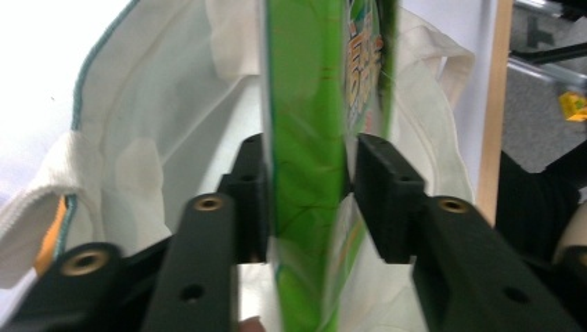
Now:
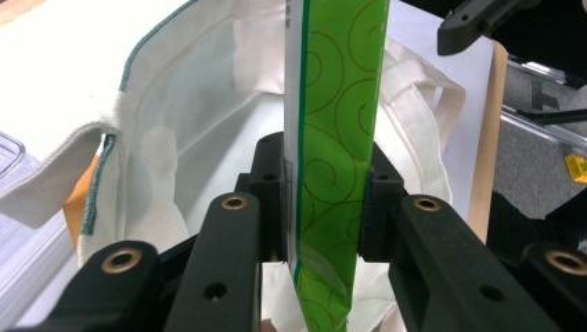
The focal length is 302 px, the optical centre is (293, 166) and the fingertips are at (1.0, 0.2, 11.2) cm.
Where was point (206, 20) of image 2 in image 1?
[173, 5]
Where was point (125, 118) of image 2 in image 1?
[86, 162]
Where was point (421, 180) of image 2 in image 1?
[434, 171]
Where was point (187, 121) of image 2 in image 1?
[167, 122]
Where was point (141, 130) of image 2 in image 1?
[113, 155]
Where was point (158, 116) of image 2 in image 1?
[131, 131]
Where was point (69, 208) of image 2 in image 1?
[41, 263]
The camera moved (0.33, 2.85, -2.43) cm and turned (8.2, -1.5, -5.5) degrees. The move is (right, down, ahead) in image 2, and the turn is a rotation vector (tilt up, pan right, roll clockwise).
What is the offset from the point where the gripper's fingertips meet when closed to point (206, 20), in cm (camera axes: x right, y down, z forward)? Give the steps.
Same point in image 1: (173, 5)
Lens distortion: small
Corrected for the turn = (173, 5) rotated by (-8.2, 1.5, 5.5) degrees = (202, 49)
Disparity in y = 49 − 20 = 29 px
Pixels from centre = 49 − 166 = -117 px
Depth = (focal length × move down − pixels from centre × move ahead) ÷ disparity = (302 × 2.85 − (-117) × (-2.43)) ÷ 29 = (860.7 − 284.31) ÷ 29 = 576.39 ÷ 29 = 19.9 cm
Right of the camera = (x − centre x) × depth ÷ focal length = (206 − 293) × 19.9 ÷ 302 = -5.7 cm
Down from the camera = (y − centre y) × depth ÷ focal length = (20 − 166) × 19.9 ÷ 302 = -9.6 cm
Offset = (right, down, depth) − fingertips = (-5.7, -9.6, 19.9) − (1.0, 0.2, 11.2) = (-6.7, -9.8, 8.7) cm
Would closing now pinch that exact spot? no
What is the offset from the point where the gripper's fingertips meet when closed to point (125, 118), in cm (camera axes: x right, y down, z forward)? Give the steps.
Same point in image 1: (86, 162)
Lens distortion: small
Corrected for the turn = (86, 162) rotated by (-8.2, 1.5, 5.5) degrees = (96, 186)
Disparity in y = 186 − 118 = 68 px
Pixels from centre = 186 − 166 = 20 px
Depth = (focal length × move down − pixels from centre × move ahead) ÷ disparity = (302 × 2.85 − 20 × (-2.43)) ÷ 68 = (860.7 − (-48.6)) ÷ 68 = 909.3 ÷ 68 = 13.4 cm
Right of the camera = (x − centre x) × depth ÷ focal length = (125 − 293) × 13.4 ÷ 302 = -7.5 cm
Down from the camera = (y − centre y) × depth ÷ focal length = (118 − 166) × 13.4 ÷ 302 = -2.1 cm
Offset = (right, down, depth) − fingertips = (-7.5, -2.1, 13.4) − (1.0, 0.2, 11.2) = (-8.5, -2.3, 2.2) cm
Would closing now pinch that exact spot? no
